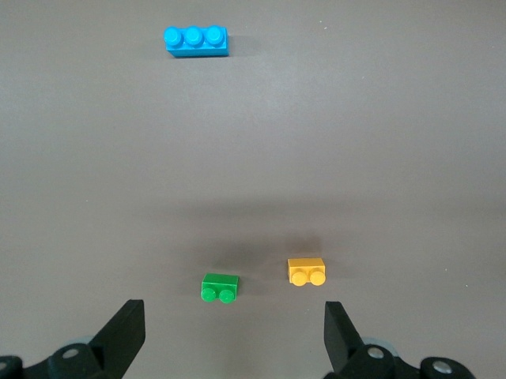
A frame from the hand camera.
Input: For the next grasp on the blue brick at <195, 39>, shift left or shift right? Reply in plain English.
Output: Relative to the gripper, the blue brick at <195, 39> is on the left.
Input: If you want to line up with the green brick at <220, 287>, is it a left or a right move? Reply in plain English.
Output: Relative to the end effector, the green brick at <220, 287> falls on the left.
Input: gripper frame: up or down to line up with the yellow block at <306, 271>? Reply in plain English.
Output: For pointing at the yellow block at <306, 271>, the required vertical shift in gripper coordinates is down.
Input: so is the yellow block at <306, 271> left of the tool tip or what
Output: No
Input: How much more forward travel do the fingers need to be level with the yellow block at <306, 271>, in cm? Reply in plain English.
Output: Only counting the approach direction, the yellow block at <306, 271> is forward of the fingertip plane by 35.8 cm.
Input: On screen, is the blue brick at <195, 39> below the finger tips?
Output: No.
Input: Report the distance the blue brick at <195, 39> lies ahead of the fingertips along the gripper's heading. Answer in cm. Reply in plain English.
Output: The forward offset of the blue brick at <195, 39> from the gripper's fingertips along the gripper's axis is 31.7 cm.
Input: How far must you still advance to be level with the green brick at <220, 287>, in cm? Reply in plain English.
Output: The gripper's remaining advance to be level with the green brick at <220, 287> is 36.1 cm.
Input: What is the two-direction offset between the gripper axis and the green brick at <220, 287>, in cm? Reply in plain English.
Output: To center the green brick at <220, 287> on the tool axis, the gripper moves 5.2 cm left and 13.6 cm down.
